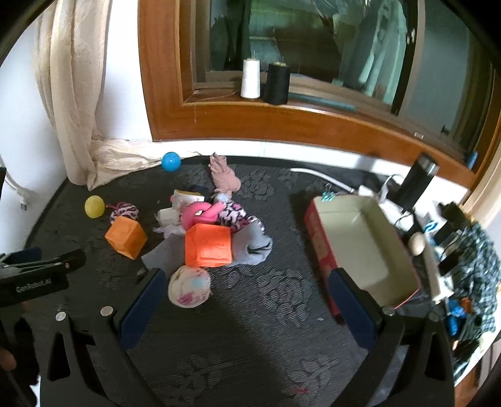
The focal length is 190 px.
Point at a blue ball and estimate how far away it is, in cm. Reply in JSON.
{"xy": [171, 161], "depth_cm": 45.6}
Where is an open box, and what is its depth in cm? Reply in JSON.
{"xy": [369, 250], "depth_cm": 34.8}
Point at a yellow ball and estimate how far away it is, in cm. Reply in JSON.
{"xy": [94, 206], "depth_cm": 34.2}
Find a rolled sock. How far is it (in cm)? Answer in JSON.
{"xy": [188, 287], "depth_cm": 24.6}
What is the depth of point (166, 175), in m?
0.471
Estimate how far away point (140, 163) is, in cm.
48.0
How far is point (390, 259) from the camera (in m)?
0.323
